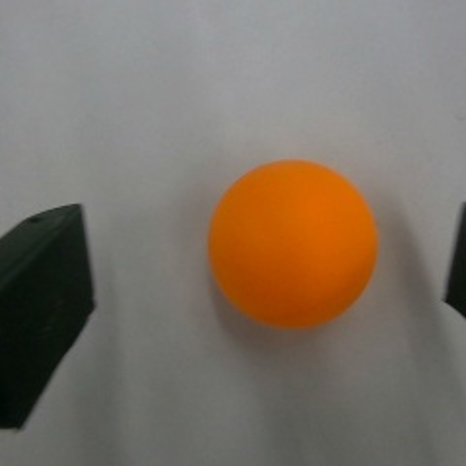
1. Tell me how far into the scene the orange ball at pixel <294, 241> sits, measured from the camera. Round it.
3 inches
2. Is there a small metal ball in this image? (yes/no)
no
